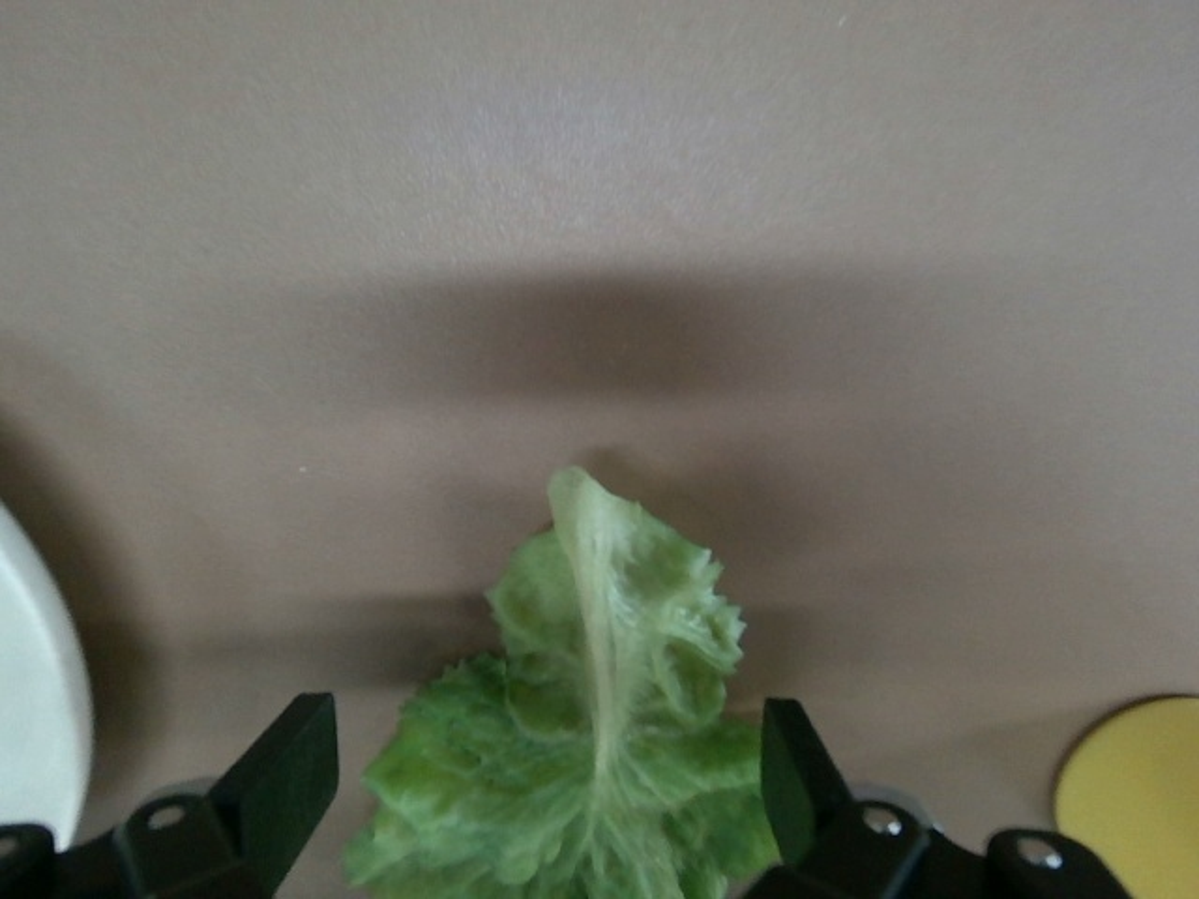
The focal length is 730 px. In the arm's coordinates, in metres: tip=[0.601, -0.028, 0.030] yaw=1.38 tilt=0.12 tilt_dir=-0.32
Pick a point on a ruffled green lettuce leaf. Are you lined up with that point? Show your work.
Ruffled green lettuce leaf: pixel (583, 751)
Going straight down, the gripper lands at: (561, 670)
Offset right in the image ≈ 0.005 m
Offset up in the image ≈ -0.025 m
Image right, in the arm's axes = (cos(yaw), sin(yaw)) = (cos(1.38), sin(1.38)) = (0.190, 0.982)
Image up, in the arm's axes = (-sin(yaw), cos(yaw)) = (-0.982, 0.190)
Move = offset right × image right + offset up × image up = 0.005 × (0.190, 0.982) + (-0.025) × (-0.982, 0.190) = (0.026, 0.000) m
Goal = tip + move = (0.601, -0.028) + (0.026, 0.000) = (0.627, -0.028) m
Distance to move = √(0.026² + 0.000²) = 0.026 m
Lined up (within 0.02 m)? 0.026 ≥ 0.02, so no
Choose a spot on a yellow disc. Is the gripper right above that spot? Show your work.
Yellow disc: pixel (1134, 796)
Going straight down, the gripper lands at: (561, 670)
Offset right in the image ≈ 0.147 m
Offset up in the image ≈ -0.034 m
Image right, in the arm's axes = (cos(yaw), sin(yaw)) = (cos(1.38), sin(1.38)) = (0.190, 0.982)
Image up, in the arm's axes = (-sin(yaw), cos(yaw)) = (-0.982, 0.190)
Move = offset right × image right + offset up × image up = 0.147 × (0.190, 0.982) + (-0.034) × (-0.982, 0.190) = (0.061, 0.138) m
Goal = tip + move = (0.601, -0.028) + (0.061, 0.138) = (0.662, 0.110) m
Distance to move = √(0.061² + 0.138²) = 0.151 m
Lined up (within 0.02 m)? 0.151 ≥ 0.02, so no
